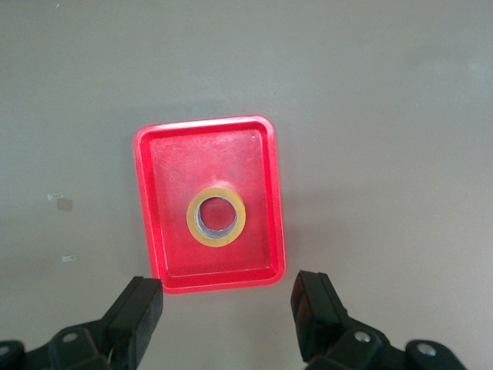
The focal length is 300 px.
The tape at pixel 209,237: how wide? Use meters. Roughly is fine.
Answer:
0.11 meters
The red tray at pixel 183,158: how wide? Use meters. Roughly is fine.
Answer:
0.27 meters
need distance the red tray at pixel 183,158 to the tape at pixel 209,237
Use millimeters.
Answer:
162 millimeters
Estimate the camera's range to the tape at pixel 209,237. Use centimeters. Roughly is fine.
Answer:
58 centimeters
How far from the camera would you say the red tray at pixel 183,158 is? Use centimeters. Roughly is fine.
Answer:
59 centimeters
